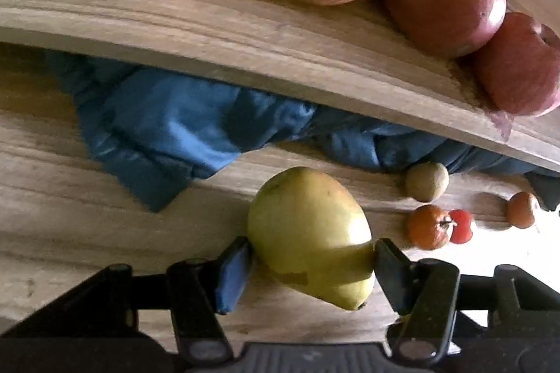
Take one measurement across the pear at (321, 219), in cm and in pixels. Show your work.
Real span ≈ 4.7 cm
Opposite edges: (294, 288), (337, 181)
Span in the image = sqrt((337 - 294)^2 + (288 - 181)^2) = 115 px
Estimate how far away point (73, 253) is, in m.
0.14
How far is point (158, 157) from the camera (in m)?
0.15
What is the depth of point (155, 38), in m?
0.12
